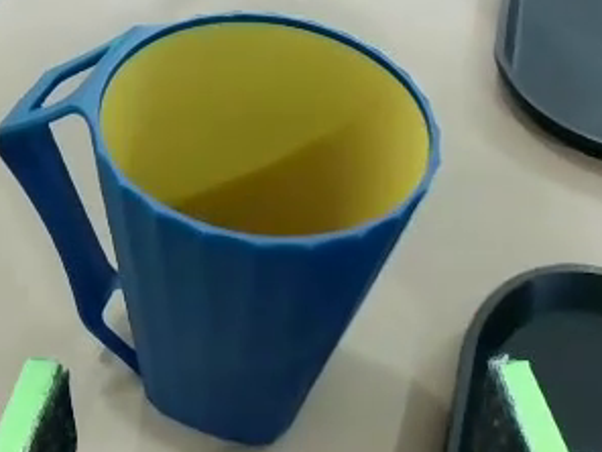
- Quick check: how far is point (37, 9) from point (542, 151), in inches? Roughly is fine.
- 11in
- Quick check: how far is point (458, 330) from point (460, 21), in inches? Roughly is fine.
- 9in
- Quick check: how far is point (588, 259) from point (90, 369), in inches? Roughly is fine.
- 8in
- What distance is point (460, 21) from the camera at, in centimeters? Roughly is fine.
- 42cm
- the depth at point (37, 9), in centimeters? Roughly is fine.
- 37cm
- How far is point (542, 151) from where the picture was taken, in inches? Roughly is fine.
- 14in
